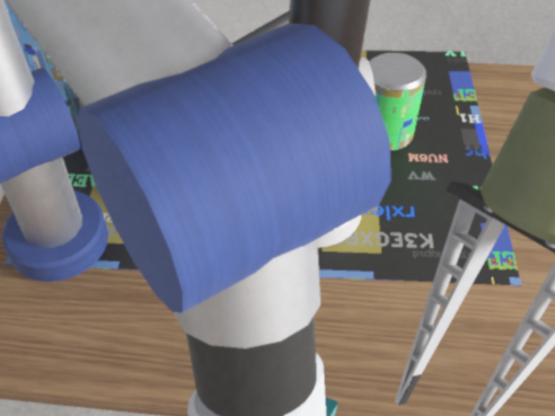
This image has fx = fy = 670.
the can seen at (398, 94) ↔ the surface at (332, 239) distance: 19.8 cm.
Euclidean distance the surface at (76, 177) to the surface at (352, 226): 36.5 cm.
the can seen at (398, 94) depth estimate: 82.2 cm.
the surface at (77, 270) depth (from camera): 75.4 cm.
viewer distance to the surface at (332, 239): 78.3 cm.
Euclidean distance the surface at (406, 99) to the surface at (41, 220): 45.5 cm.
